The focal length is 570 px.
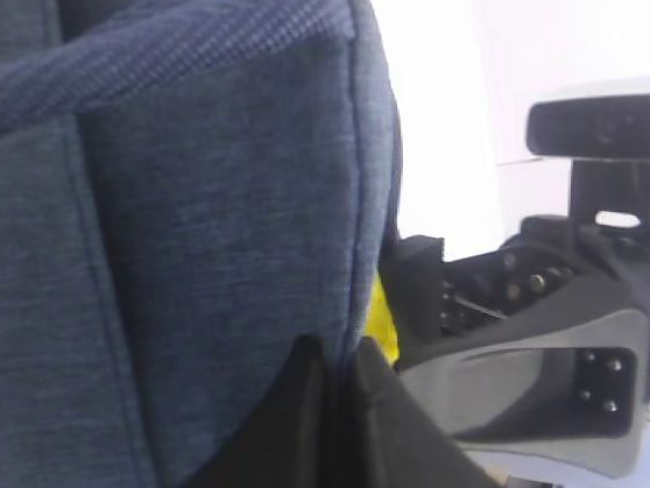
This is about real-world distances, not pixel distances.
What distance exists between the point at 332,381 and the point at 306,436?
0.081 feet

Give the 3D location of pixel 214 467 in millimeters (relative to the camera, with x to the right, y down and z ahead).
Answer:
(-14, 28, 74)

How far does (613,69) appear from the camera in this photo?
0.760 metres

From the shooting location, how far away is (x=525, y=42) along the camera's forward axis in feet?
2.549

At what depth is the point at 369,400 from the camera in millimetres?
92

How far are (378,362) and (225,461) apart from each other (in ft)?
0.124

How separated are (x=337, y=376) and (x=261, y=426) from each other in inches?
1.08

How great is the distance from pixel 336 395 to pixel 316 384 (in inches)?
0.42

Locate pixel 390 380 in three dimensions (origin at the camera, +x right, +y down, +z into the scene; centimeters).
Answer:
(1.1, 2.3, 9.8)

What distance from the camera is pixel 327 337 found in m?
0.112

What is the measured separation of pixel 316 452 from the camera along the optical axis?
0.280 feet

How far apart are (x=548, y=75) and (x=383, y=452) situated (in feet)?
2.669

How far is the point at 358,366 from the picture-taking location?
0.337 ft

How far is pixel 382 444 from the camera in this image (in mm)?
80

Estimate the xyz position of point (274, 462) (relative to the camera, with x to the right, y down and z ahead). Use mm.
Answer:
(-6, 28, 74)

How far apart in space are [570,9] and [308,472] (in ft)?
2.669

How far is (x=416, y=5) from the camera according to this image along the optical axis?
1.947ft

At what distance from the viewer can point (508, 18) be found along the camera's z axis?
0.766m
